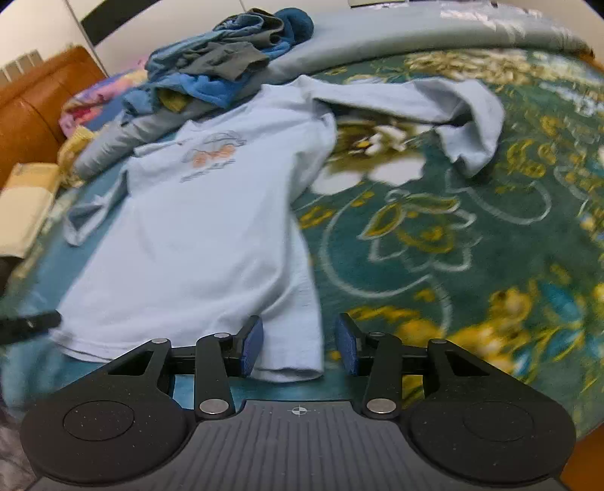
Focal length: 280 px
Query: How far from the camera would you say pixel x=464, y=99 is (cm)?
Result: about 19 centimetres
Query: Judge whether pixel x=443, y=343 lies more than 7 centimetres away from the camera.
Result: yes
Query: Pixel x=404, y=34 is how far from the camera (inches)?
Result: about 16 inches
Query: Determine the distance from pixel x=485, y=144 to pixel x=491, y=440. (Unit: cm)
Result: about 21 centimetres
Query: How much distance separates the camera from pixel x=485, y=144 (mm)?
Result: about 171 millimetres
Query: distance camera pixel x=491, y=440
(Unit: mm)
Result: about 38 millimetres
